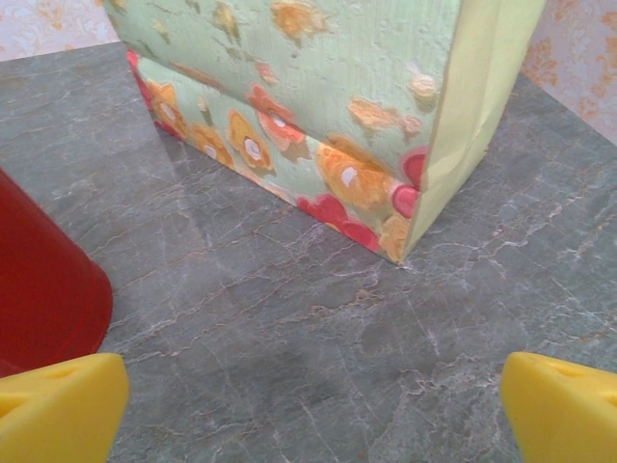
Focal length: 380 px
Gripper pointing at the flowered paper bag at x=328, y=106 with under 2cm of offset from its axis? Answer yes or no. no
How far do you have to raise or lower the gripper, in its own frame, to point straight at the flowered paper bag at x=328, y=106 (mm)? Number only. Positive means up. 51
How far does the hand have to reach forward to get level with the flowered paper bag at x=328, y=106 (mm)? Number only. 87
